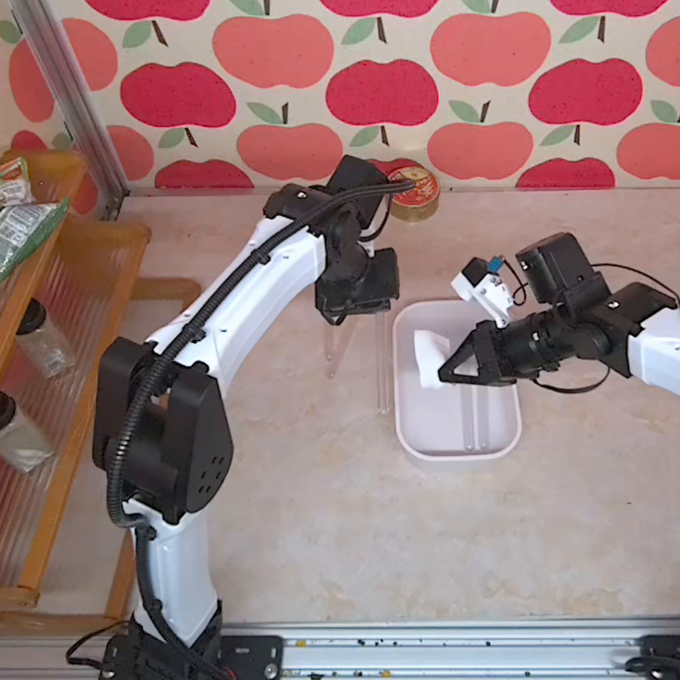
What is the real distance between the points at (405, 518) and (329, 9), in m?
0.72
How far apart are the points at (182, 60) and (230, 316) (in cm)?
67.8
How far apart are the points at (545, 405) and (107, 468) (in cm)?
62.3
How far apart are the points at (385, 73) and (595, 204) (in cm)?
44.5
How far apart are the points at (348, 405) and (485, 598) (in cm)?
30.6
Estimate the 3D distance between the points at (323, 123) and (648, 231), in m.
0.59
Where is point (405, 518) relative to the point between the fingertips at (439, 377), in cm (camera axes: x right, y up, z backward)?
-4.1, -19.2, -6.3
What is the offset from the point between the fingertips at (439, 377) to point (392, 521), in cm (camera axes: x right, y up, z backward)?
-5.7, -19.4, -6.0
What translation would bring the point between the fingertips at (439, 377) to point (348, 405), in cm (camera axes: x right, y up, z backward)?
-12.1, -6.8, -16.0
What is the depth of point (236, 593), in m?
0.81
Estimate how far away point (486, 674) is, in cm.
76.7
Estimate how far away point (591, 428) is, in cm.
94.5
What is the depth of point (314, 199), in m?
0.65
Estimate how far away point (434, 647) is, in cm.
78.3
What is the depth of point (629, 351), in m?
0.61
